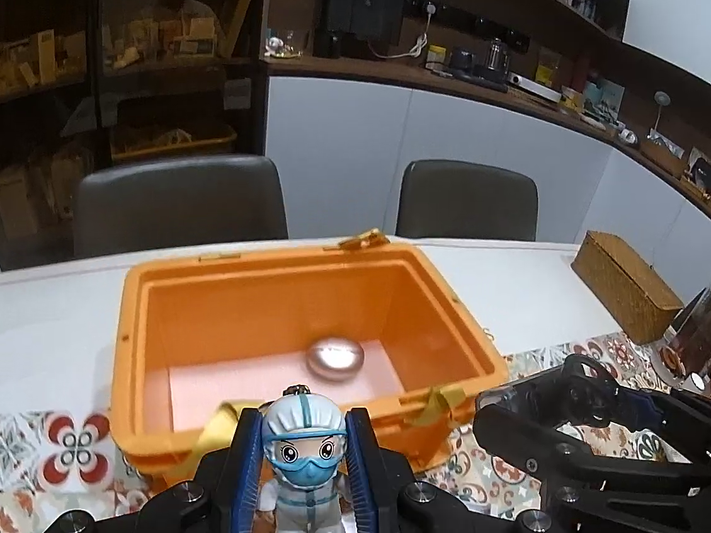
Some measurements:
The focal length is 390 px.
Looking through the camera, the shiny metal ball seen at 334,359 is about 42.0 centimetres away.
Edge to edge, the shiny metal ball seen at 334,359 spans 6.2 centimetres.
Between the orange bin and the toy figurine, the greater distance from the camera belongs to the orange bin.
